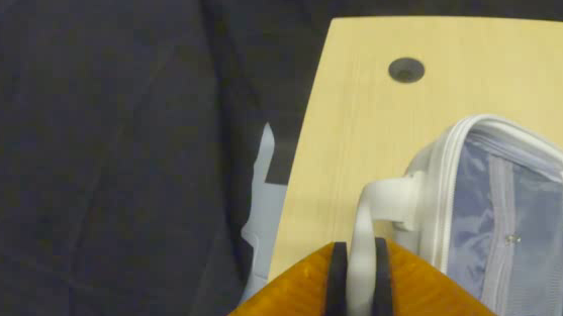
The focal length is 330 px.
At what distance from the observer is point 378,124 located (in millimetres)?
478

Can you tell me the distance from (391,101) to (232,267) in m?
1.073

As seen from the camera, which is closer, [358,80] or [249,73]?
[358,80]

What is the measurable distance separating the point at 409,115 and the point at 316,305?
426 millimetres

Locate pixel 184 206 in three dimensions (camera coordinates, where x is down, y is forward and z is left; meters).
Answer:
(0.187, 1.032, 0.324)

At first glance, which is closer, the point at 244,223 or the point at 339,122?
the point at 339,122

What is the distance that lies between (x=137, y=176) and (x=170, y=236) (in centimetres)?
25.4

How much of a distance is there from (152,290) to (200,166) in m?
0.507

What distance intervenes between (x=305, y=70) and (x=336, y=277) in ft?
3.538

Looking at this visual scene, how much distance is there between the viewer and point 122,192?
0.815m

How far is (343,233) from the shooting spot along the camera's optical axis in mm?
405

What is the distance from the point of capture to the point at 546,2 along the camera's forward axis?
53.8 cm

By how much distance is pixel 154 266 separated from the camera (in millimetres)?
909

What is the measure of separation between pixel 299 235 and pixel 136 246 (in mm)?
651

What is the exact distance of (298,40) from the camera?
100.1cm

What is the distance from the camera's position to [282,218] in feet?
1.464

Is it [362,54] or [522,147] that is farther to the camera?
[362,54]

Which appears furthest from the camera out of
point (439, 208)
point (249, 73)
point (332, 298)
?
point (249, 73)

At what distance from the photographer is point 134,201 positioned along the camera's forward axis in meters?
0.853

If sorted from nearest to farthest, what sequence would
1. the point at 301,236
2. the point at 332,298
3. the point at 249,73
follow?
the point at 332,298 → the point at 301,236 → the point at 249,73

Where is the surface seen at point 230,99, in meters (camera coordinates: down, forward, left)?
(-0.242, 1.195, 0.196)

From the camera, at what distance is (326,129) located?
1.652 ft

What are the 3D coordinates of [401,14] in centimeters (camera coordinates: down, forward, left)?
(-45.2, 77.0, -32.3)
